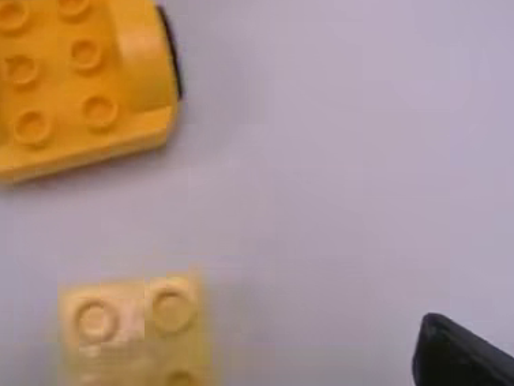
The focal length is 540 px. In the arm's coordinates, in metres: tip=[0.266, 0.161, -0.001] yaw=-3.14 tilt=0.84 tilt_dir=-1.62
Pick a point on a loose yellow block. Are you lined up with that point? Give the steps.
Loose yellow block: at (143, 377)
Spot straight below the gripper: (190, 351)
Offset right in the image ≈ -0.010 m
Offset up in the image ≈ -0.004 m
Image right, in the arm's axes = (cos(yaw), sin(yaw)) = (cos(-3.14), sin(-3.14)) = (-1.000, -0.002)
Image up, in the arm's axes = (-sin(yaw), cos(yaw)) = (0.002, -1.000)
Move = offset right × image right + offset up × image up = -0.010 × (-1.000, -0.002) + (-0.004) × (0.002, -1.000) = (0.010, 0.004) m
Goal = tip + move = (0.266, 0.161) + (0.010, 0.004) = (0.276, 0.165) m
Length of the move = √(0.010² + 0.004²) = 0.011 m
Lined up (within 0.02 m)? 0.011 < 0.02, so yes
